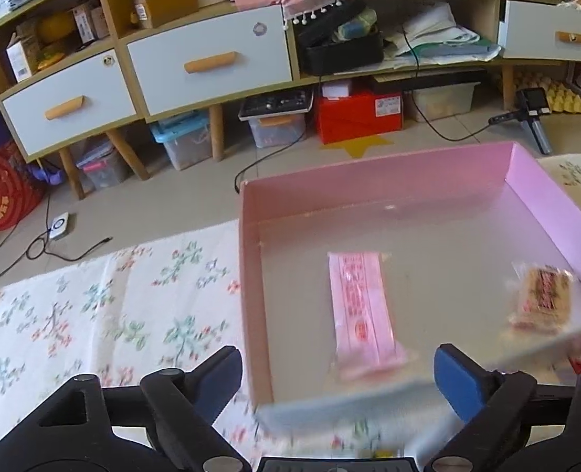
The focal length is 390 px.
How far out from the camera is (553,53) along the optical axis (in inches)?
33.09

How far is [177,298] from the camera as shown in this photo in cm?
30.7

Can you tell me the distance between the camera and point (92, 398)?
80 mm

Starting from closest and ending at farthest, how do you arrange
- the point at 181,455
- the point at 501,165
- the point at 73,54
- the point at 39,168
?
the point at 181,455
the point at 501,165
the point at 73,54
the point at 39,168

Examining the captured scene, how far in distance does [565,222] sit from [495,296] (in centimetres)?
9.1

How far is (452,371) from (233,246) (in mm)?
251

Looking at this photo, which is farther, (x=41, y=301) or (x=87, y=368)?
(x=41, y=301)

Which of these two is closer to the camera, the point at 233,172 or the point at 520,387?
the point at 520,387

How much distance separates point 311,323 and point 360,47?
2.599ft

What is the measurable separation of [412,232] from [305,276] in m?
0.096

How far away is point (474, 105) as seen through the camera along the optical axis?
1076mm

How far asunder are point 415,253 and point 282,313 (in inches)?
4.48

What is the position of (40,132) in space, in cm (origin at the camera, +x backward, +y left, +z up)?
(-87.5, 68.0, 28.3)

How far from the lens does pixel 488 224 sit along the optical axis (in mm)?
303

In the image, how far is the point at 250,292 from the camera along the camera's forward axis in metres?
0.250

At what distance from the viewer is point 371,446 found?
7.70 inches

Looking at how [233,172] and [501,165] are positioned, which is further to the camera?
[233,172]

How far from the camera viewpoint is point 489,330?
0.762 ft

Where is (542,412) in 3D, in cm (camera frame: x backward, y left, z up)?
(-7.3, -6.0, -4.3)

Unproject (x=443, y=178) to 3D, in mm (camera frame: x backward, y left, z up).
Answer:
(-332, -136, 53)

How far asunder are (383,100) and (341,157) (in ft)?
0.629

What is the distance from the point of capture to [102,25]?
2.772 ft

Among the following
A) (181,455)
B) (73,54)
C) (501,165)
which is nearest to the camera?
(181,455)
